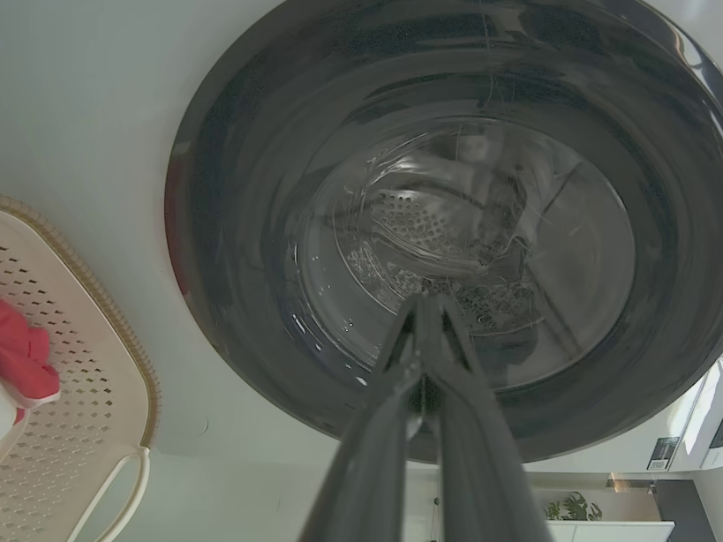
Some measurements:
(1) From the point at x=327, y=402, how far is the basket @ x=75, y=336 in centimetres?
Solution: As the crow flies, the point at x=327, y=402 to the basket @ x=75, y=336 is 24.7 centimetres.
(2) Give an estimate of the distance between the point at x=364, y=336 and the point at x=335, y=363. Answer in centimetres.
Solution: Measured point to point, the point at x=364, y=336 and the point at x=335, y=363 are 4.0 centimetres apart.
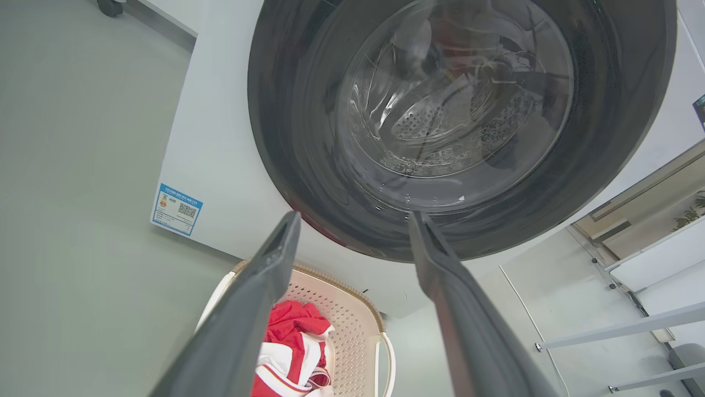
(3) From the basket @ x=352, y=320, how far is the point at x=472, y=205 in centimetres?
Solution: As the crow flies, the basket @ x=352, y=320 to the point at x=472, y=205 is 30.6 centimetres.
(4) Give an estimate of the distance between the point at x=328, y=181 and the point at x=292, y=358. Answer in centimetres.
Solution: Measured point to point, the point at x=328, y=181 and the point at x=292, y=358 are 28.1 centimetres apart.
